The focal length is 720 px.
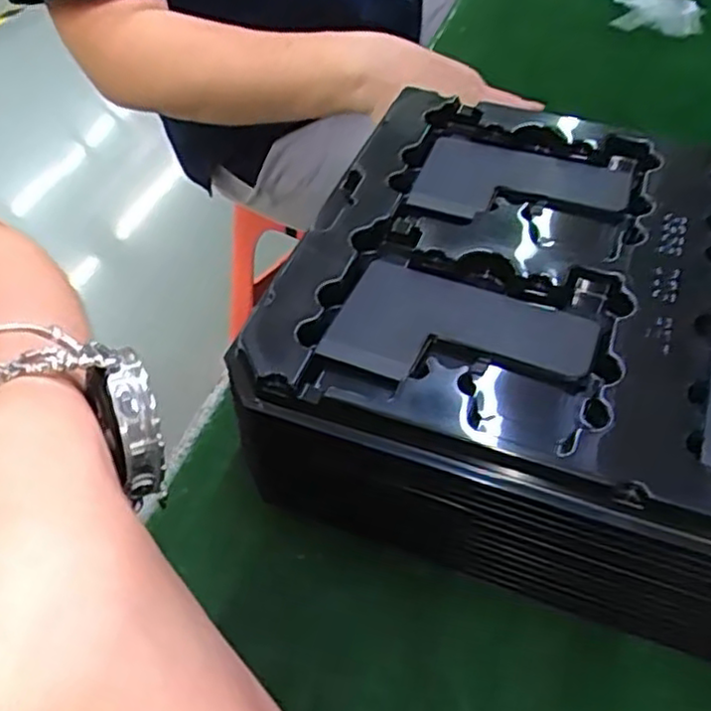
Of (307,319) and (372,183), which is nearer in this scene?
(307,319)

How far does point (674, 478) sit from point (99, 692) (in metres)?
0.184

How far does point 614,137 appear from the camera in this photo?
1.142 ft

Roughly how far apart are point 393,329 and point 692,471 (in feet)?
0.372

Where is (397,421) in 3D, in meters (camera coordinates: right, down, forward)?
(0.014, 0.022, 0.240)

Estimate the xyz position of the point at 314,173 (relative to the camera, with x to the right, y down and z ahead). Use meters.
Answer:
(-0.044, -0.195, 0.766)

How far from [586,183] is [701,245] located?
6.8cm

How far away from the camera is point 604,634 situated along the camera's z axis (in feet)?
0.883

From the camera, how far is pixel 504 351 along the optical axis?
0.268 meters

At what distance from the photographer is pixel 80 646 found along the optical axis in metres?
0.115

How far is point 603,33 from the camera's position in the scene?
0.661 meters

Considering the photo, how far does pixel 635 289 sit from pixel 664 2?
0.556 m

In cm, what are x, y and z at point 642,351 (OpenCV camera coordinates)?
(10.4, -0.2, 26.0)

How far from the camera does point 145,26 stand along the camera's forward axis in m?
0.535

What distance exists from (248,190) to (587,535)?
679 mm

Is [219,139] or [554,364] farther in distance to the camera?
[219,139]

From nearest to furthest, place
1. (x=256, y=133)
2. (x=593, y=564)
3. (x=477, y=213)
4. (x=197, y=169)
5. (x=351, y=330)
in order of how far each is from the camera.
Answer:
(x=593, y=564) < (x=351, y=330) < (x=477, y=213) < (x=256, y=133) < (x=197, y=169)

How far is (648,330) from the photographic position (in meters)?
0.266

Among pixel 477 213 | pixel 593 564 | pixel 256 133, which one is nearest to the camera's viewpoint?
pixel 593 564

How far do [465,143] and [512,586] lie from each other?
0.696 feet

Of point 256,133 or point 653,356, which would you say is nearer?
point 653,356

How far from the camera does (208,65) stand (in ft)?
1.760

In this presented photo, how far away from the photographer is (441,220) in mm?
317
